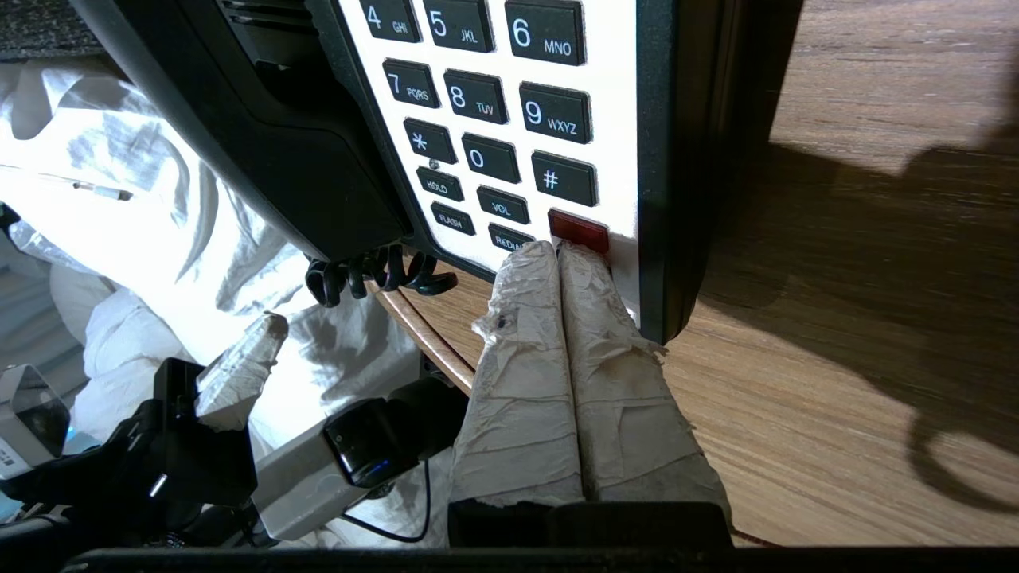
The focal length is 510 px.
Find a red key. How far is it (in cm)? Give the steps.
Location: (579, 231)
Edges: (548, 219), (609, 242)
Span in pixels = sqrt((609 - 548)^2 + (242 - 219)^2) = 65 px
Physical span: about 1.6 cm
Distance from the camera = focal length * physical span / span in pixels = 510 * 1.6 / 65 = 12.6 cm
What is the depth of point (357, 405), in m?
0.511
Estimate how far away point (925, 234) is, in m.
0.107
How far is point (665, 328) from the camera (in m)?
0.125
